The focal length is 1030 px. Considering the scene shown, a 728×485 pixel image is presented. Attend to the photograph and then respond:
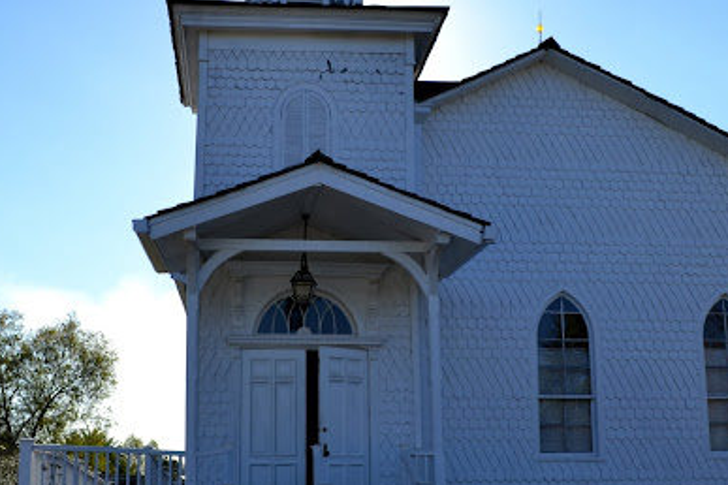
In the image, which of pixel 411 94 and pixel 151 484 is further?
pixel 411 94

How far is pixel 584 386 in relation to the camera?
14.9m

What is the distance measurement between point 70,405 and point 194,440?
2889 centimetres

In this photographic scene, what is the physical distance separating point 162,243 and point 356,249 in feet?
7.26

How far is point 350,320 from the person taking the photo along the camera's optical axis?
13.5m

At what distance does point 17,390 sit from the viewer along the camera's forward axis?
124 ft

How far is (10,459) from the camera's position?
79.0ft

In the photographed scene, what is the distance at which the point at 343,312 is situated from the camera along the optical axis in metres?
13.5

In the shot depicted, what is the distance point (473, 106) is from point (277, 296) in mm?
4380

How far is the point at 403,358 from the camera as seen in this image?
44.2 feet

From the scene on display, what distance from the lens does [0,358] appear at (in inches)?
1462

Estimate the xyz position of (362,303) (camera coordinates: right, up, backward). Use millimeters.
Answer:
(-25, -804, -13513)

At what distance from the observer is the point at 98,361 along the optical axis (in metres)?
39.4

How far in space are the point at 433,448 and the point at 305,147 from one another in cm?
458

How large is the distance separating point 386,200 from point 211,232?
214 centimetres

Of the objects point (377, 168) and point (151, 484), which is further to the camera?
point (377, 168)

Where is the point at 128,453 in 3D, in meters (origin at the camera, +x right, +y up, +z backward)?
(-2.68, -2.41, -11.69)

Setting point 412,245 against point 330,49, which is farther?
point 330,49

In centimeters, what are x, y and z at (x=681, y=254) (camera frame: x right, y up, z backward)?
(479, -18, -1544)

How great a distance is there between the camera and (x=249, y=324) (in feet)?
43.6

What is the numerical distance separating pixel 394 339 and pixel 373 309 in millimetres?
480
